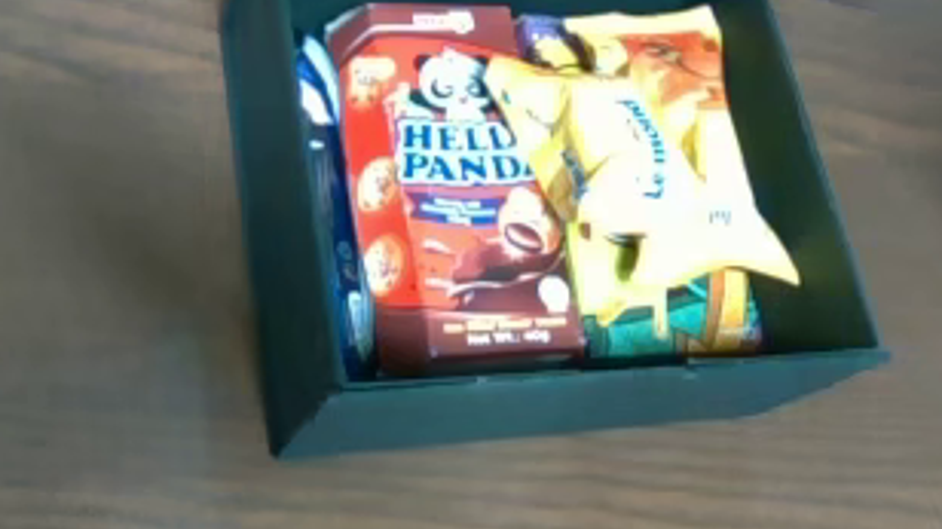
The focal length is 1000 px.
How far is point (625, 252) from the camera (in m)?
0.369
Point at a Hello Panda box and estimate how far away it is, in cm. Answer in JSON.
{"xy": [457, 230], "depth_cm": 34.6}
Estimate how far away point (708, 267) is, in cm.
35.9
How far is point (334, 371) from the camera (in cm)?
28.4
